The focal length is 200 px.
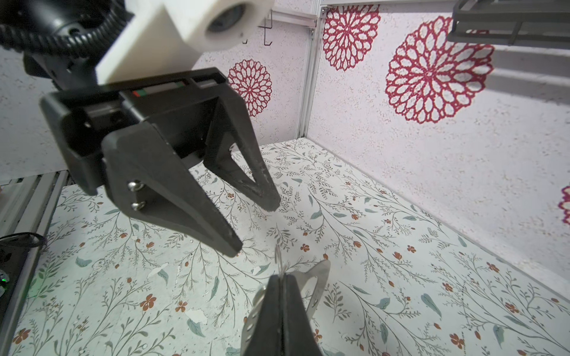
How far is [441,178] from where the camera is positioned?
19.12 inches

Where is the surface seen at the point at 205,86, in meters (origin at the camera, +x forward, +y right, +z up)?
(0.140, -0.054, 0.057)

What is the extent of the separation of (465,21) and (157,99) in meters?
0.45

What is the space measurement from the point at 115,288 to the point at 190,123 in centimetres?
30.3

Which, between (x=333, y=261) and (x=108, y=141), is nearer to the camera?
(x=108, y=141)

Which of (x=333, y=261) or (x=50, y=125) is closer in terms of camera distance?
(x=50, y=125)

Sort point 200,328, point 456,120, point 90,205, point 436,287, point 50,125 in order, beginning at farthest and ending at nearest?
point 456,120 > point 90,205 > point 436,287 > point 200,328 > point 50,125

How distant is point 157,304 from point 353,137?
2.067ft

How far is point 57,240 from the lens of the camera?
336 mm

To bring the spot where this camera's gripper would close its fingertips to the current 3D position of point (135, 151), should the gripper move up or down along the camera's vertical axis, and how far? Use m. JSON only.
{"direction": "up", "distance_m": 0.059}

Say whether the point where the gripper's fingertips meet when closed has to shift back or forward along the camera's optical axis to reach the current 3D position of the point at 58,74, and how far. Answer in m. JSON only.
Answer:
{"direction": "forward", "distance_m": 0.021}

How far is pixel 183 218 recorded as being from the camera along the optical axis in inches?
4.84

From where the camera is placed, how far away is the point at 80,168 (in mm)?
98

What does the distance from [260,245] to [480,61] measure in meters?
0.54

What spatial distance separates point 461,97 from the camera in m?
0.43

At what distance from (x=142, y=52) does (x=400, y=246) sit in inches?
18.32

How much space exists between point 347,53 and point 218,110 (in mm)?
624

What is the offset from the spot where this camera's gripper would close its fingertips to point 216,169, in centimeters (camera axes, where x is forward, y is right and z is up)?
(6.8, -5.3, 5.3)

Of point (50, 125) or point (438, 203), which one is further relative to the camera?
point (438, 203)

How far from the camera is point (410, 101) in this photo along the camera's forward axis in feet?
1.67

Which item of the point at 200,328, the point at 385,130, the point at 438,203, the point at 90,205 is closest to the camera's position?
the point at 200,328

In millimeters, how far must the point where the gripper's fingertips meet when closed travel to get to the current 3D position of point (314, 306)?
235

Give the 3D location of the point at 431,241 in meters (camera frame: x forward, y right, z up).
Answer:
(0.412, 0.307, -0.134)

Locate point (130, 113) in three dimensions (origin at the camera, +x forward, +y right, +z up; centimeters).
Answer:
(9.7, -7.4, 2.7)

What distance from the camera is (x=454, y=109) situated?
0.44 meters

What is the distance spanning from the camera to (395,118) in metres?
0.55

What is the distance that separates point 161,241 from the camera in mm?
354
